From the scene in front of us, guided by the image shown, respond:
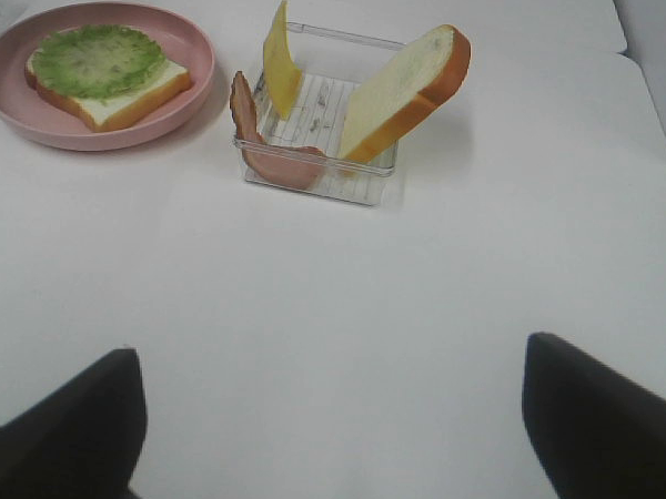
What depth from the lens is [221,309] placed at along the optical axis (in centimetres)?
39.5

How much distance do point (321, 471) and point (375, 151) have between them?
251 mm

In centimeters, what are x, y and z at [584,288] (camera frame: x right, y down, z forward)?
(19.7, 3.1, 44.2)

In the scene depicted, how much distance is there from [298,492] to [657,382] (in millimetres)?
262

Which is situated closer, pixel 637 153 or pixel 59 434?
pixel 59 434

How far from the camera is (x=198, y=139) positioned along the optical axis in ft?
1.645

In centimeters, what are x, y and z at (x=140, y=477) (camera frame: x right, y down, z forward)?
(-11.0, 13.1, 32.3)

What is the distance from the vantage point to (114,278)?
40.2cm

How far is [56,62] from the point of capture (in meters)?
0.499

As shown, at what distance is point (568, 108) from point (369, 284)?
327 mm

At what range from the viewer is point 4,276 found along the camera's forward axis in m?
0.394

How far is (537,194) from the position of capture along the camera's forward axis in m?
0.502

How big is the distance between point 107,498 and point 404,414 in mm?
280

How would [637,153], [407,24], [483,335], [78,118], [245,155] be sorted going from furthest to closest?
1. [407,24]
2. [637,153]
3. [78,118]
4. [245,155]
5. [483,335]

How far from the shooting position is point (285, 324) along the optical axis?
0.393 metres

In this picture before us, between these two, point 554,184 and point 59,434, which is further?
point 554,184

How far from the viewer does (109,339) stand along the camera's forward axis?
1.223 ft

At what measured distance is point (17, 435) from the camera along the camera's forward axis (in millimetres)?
83

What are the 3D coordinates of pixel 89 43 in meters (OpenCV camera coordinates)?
(-0.232, -0.196, 0.525)

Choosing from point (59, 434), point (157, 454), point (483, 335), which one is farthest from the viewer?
point (483, 335)

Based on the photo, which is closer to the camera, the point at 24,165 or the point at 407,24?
the point at 24,165

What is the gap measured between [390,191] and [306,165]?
8.0 centimetres

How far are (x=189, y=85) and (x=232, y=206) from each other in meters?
0.154
